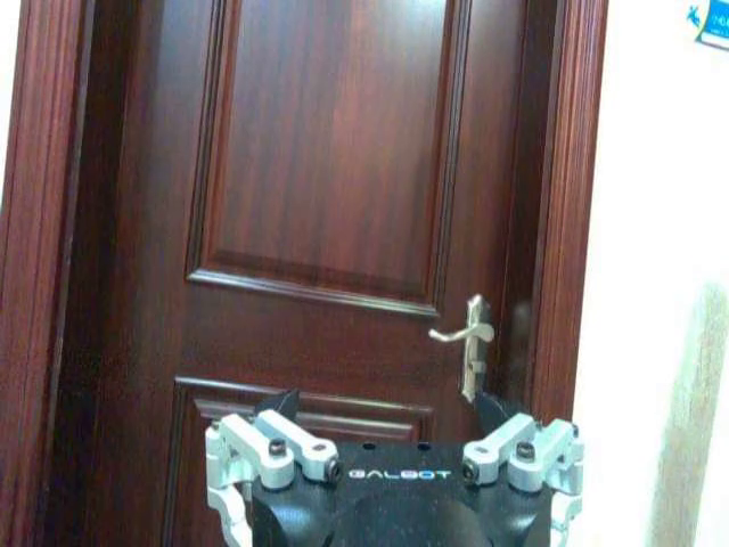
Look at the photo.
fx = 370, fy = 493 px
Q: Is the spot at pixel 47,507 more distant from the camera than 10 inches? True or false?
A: True
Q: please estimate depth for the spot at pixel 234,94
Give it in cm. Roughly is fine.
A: Its depth is about 63 centimetres.
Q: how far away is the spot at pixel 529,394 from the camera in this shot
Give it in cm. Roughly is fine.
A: Estimated at 59 centimetres.
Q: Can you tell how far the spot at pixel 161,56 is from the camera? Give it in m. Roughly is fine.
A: Estimated at 0.61 metres.
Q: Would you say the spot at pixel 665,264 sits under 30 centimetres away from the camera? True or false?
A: False
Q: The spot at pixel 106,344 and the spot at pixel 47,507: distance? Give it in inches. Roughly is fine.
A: The distance is about 7 inches.
